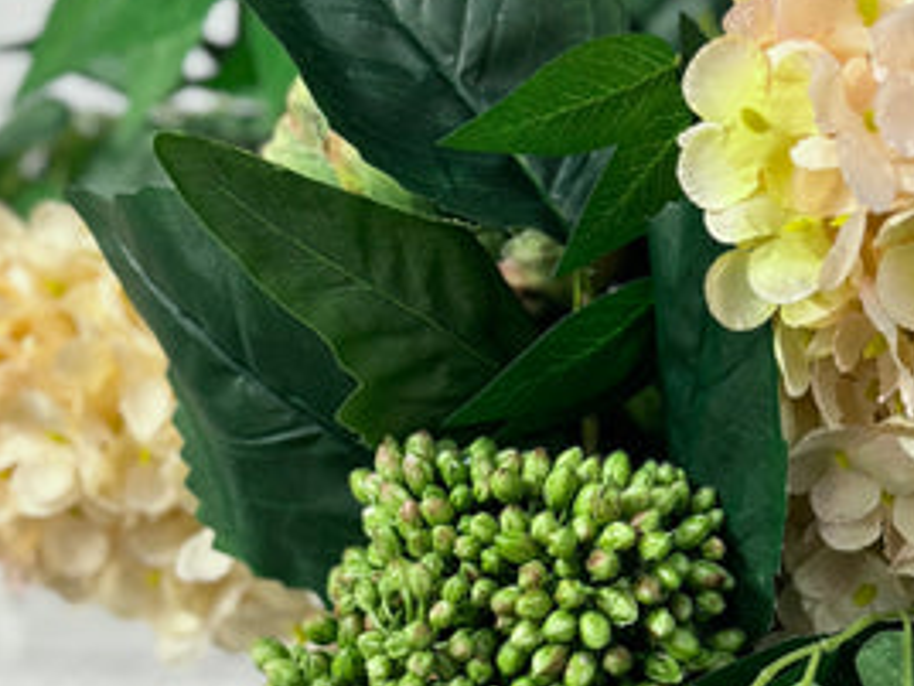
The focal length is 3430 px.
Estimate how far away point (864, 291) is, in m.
0.622
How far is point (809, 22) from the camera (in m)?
0.623
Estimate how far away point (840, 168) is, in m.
0.613
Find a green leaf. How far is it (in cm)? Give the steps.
Position in the image: (721, 407)
Edges: (670, 206), (772, 616)
Size in pixels = √((772 - 670)² + (616 - 206)²) = 422 px
Physical size ≈ 8.0 cm
Distance = focal length · physical size / size in pixels = 3430 · 8.0 / 422 = 65.0 cm
